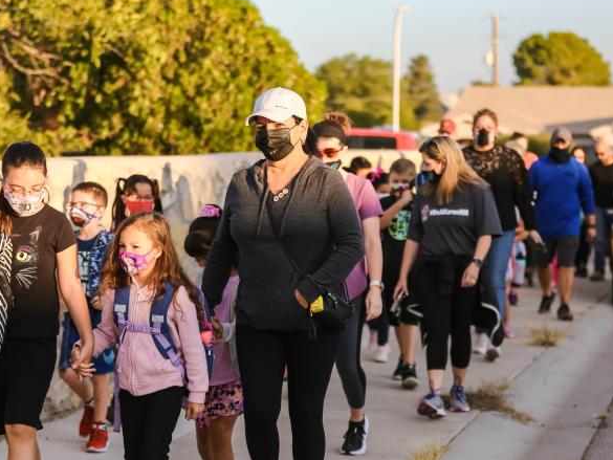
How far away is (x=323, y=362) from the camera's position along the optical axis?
6.11 metres

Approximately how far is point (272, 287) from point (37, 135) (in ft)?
30.9

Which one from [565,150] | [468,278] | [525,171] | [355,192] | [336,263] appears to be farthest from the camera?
[565,150]

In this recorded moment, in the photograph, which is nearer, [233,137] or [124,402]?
[124,402]

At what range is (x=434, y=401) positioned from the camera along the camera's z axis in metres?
8.97

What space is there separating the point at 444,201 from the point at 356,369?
5.05 ft

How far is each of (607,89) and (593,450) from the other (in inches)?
2602

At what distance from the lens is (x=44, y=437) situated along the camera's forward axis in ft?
27.1

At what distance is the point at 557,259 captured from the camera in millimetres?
14573

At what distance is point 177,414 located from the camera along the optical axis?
610cm

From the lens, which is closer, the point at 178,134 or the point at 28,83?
the point at 28,83

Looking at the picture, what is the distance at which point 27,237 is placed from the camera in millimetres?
5986

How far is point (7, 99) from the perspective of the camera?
47.3 ft

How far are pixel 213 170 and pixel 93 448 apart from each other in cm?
378

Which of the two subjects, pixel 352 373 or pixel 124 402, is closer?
pixel 124 402

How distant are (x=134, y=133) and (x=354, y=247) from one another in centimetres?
1244

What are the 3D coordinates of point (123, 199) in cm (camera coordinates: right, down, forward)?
(-109, -18, 837)

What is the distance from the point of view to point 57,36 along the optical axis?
48.5 ft

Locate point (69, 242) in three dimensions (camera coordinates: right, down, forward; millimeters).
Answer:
(-1030, 55, 6132)

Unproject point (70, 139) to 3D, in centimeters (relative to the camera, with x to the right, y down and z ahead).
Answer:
(-302, -115, 1804)

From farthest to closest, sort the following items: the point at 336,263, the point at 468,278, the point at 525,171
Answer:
the point at 525,171 > the point at 468,278 > the point at 336,263

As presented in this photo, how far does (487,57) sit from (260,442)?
6196 centimetres

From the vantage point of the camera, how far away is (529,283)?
18.1 meters
